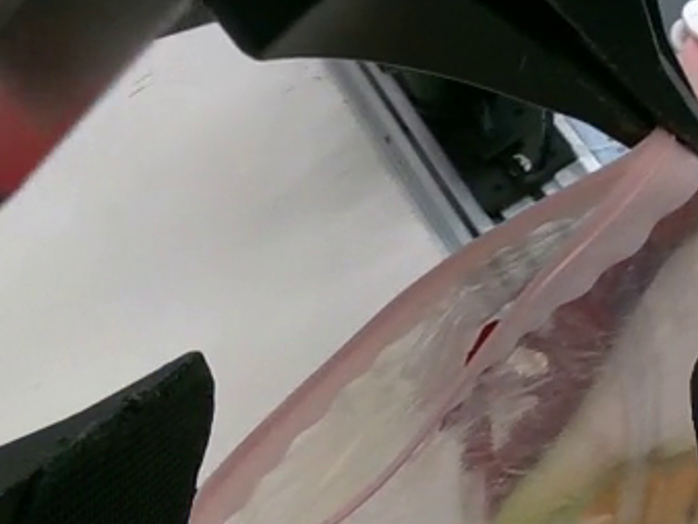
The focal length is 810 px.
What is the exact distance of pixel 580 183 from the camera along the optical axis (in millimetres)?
178

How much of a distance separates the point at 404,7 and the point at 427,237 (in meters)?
0.423

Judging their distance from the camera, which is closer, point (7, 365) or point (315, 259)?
point (315, 259)

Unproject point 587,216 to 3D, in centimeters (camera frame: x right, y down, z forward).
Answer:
(5.3, -1.0, 17.7)

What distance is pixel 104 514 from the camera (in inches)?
4.36

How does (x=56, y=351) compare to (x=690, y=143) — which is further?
(x=56, y=351)

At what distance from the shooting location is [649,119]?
16.4 centimetres

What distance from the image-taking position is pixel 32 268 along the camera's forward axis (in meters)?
0.655

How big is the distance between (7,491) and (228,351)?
47.5cm

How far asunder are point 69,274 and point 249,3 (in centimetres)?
56.8

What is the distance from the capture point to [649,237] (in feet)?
0.658

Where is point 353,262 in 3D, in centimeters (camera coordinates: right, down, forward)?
(0.4, 0.0, 55.3)

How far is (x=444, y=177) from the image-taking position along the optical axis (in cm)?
54.9

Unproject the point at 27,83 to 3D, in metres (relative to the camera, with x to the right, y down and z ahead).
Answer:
(-0.024, -0.014, 0.065)

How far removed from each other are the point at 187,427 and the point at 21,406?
515mm

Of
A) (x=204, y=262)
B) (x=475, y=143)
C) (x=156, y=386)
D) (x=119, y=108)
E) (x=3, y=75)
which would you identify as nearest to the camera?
(x=3, y=75)

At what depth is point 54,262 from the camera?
649 millimetres

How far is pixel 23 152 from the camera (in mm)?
72

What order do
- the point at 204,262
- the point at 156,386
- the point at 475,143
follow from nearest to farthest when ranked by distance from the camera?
the point at 156,386 < the point at 475,143 < the point at 204,262

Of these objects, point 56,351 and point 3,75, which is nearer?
point 3,75

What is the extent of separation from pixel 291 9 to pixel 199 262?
0.501 m

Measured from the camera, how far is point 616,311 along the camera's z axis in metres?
0.214

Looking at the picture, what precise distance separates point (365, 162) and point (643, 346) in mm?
379
